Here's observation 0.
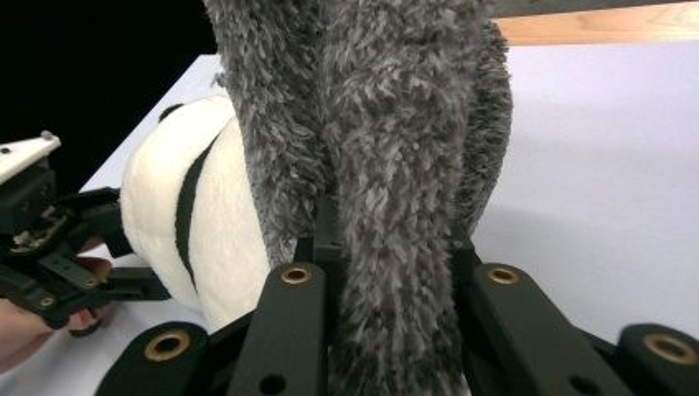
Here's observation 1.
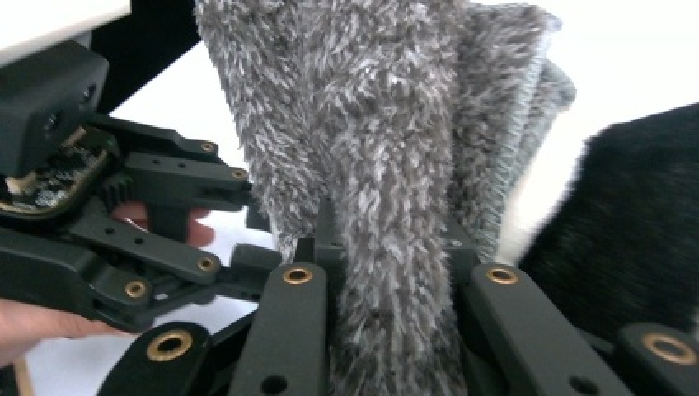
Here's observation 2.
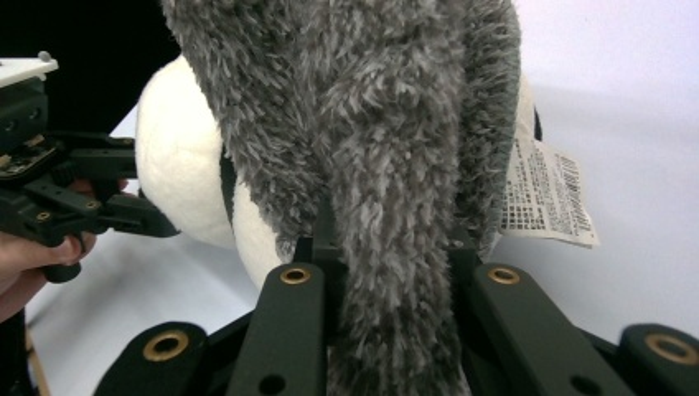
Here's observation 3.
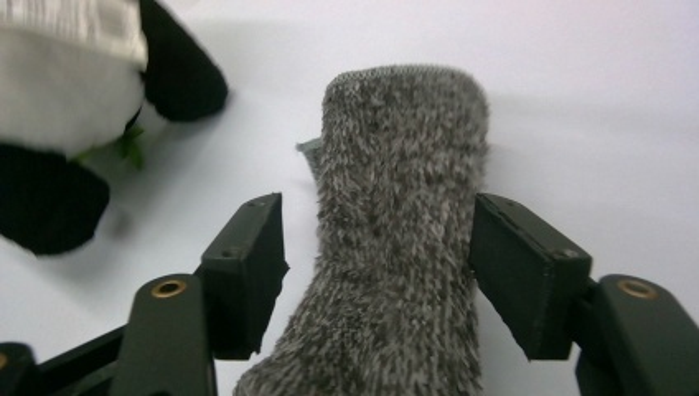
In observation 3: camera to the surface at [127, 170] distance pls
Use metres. 0.251 m
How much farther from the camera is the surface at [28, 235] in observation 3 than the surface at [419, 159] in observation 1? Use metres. 0.111 m
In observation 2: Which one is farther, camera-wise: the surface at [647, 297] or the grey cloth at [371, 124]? The surface at [647, 297]
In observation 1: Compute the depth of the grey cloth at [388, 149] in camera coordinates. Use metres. 0.073 m
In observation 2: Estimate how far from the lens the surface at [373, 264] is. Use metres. 0.072 m
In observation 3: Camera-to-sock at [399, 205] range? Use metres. 0.129 m
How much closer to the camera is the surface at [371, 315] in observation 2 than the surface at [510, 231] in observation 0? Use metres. 0.144 m
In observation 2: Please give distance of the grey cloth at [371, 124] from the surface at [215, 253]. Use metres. 0.254 m
